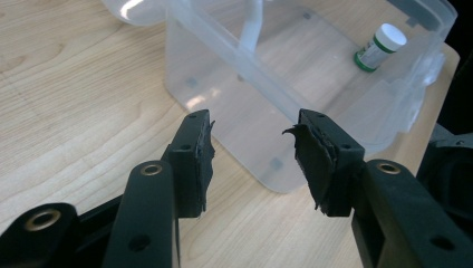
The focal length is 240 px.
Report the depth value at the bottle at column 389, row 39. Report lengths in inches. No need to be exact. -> 12
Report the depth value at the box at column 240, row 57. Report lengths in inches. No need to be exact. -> 6
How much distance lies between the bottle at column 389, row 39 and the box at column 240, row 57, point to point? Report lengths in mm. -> 273
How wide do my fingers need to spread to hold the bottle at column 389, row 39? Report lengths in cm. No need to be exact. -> 3
